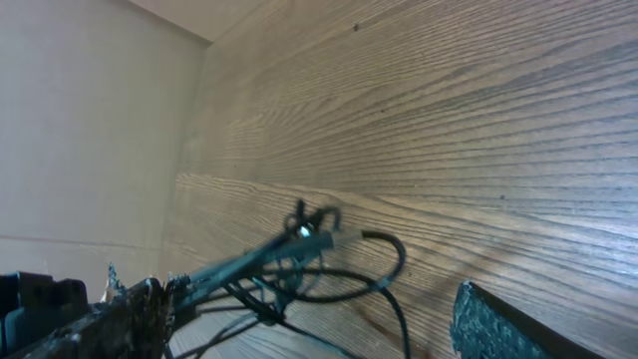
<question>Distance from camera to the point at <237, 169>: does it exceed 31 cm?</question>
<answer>yes</answer>
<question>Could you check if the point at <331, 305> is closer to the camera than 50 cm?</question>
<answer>yes</answer>
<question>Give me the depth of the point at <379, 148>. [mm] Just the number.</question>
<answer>334</answer>
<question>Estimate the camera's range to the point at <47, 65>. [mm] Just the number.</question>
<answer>751</answer>
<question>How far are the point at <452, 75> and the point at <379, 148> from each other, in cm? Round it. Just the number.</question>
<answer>10</answer>
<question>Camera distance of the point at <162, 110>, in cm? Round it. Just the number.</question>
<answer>90</answer>
